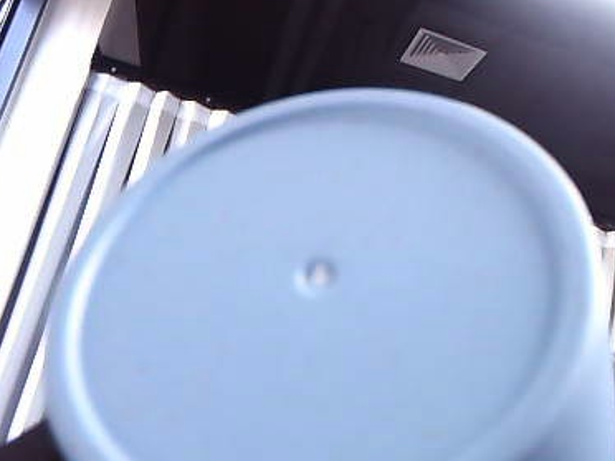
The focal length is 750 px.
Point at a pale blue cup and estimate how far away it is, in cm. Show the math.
Pixel: (321, 324)
Endpoints: (47, 354), (610, 354)
Span in the image = 610 − 47 = 563 px
True span ≈ 6.2 cm
Distance = focal length × true span ÷ span in the image = 750 × 6.2 ÷ 563 = 8.3 cm
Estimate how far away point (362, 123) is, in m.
0.10
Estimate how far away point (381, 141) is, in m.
0.10
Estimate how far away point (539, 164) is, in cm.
9.0
